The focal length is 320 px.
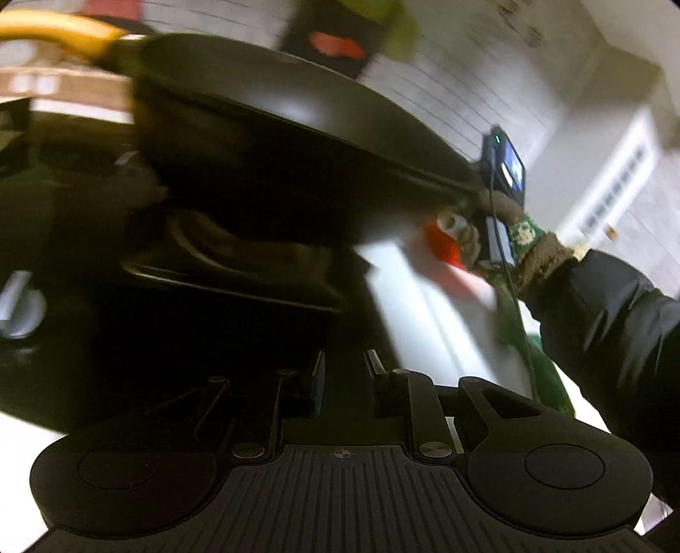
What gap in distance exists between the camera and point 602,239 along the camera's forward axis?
545 millimetres

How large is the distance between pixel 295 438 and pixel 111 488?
4.4 cm

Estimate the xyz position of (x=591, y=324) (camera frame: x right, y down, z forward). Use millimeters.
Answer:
(275, 47, 264)

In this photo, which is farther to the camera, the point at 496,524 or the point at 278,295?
the point at 278,295

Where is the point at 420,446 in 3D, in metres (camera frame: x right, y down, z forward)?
(0.017, 0.036, 0.060)

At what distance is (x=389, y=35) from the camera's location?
1.329ft

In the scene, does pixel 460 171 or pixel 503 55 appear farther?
pixel 503 55

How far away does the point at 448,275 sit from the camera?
498 millimetres

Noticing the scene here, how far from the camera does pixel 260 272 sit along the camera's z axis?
277 mm

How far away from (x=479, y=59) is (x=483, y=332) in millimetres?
506

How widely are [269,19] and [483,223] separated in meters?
0.439

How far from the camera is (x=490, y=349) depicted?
1.335 feet

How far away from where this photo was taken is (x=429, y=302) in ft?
1.346

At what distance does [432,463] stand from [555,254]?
380mm

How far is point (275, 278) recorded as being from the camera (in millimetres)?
284

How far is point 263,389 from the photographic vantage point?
86 mm
